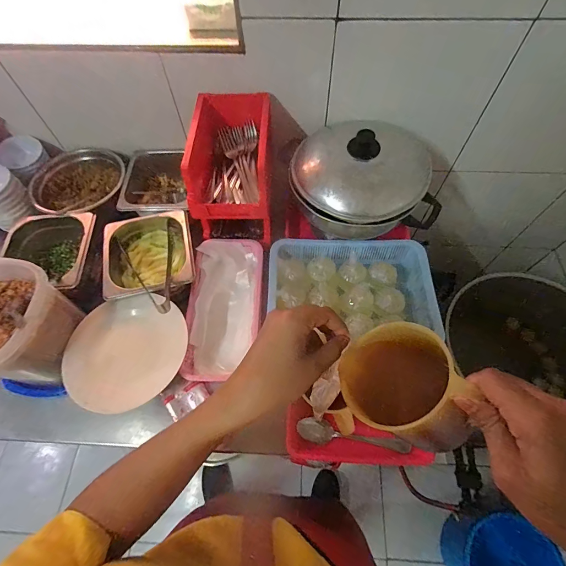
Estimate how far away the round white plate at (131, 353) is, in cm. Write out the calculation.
Edges: (63, 353), (185, 353)
True size ≈ 19.7 cm
Size in the image = 185 − 63 = 122 px
Focal length ≈ 320 px
Depth = focal length × true size / size in the image = 320 × 19.7 / 122 = 51.7 cm
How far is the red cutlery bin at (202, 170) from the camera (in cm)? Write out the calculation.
Edges: (208, 93), (210, 238)
True size ≈ 27.8 cm
Size in the image = √((210 − 208)² + (238 − 93)²) = 145 px
Depth = focal length × true size / size in the image = 320 × 27.8 / 145 = 61.4 cm
